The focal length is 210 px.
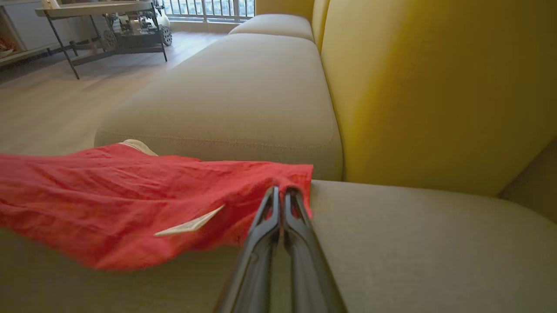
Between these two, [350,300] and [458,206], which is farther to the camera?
[458,206]

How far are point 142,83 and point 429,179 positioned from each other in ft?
6.033

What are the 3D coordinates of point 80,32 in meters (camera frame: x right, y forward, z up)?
(-2.058, 2.110, 1.476)

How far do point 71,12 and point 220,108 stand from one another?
180.5 cm

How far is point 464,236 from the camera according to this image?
230 millimetres

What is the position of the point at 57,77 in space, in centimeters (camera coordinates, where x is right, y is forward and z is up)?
(-172.3, 158.6, 75.4)

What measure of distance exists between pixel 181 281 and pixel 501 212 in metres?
0.389

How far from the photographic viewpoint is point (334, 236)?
217mm

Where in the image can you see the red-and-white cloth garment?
(109,195)

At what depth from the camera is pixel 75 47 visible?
6.883 feet

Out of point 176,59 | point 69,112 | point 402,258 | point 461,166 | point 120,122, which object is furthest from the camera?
point 176,59

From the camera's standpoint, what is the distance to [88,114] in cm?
117.3

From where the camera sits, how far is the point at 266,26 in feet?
4.662

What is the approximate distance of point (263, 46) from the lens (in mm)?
950

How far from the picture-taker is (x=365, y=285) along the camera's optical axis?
18.1 cm

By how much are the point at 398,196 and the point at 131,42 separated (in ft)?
9.423

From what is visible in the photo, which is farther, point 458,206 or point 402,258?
point 458,206

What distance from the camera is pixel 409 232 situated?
22.8 cm
